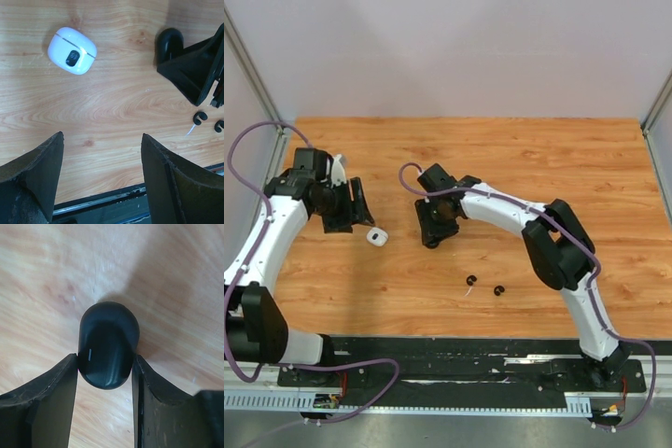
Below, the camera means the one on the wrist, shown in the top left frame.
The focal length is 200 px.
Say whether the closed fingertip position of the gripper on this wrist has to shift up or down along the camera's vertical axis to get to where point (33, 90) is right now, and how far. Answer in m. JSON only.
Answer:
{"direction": "up", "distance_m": 0.045}

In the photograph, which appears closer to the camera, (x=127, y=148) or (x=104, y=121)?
(x=104, y=121)

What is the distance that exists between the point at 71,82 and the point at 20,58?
0.223 ft

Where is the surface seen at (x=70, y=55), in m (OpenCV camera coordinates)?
(-0.047, -0.063, 0.225)

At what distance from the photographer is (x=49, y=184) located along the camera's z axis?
4.18 inches

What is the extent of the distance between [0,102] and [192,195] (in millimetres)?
239

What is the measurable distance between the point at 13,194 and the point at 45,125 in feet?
0.72

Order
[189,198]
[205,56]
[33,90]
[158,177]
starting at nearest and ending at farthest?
[189,198], [158,177], [205,56], [33,90]

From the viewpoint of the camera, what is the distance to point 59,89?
0.855ft

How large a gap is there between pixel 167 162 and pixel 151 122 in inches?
10.24

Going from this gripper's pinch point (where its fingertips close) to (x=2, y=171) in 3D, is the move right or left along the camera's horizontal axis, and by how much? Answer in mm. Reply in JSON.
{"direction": "left", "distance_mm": 35}

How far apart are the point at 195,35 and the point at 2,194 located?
333mm

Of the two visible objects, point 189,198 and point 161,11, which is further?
point 161,11

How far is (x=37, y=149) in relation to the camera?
10.6 cm

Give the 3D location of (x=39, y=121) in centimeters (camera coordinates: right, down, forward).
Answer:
(-9.8, 1.2, 26.7)

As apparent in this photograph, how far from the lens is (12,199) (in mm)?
62

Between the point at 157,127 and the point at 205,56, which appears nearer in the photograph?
the point at 205,56

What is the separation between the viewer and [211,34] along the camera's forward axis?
32.4 centimetres

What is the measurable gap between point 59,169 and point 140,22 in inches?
8.70

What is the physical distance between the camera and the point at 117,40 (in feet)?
0.87

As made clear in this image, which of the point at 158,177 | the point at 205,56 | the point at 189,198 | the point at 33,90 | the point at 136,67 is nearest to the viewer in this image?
the point at 189,198

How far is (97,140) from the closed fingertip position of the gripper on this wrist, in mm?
173

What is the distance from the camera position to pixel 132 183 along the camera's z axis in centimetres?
39.7

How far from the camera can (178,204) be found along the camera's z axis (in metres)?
0.07

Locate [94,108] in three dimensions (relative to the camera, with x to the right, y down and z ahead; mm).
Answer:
(-26, -5, 293)

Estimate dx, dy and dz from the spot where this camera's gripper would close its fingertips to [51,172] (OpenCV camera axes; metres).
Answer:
(-0.026, 0.014, -0.041)

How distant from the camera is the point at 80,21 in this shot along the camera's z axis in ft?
0.78
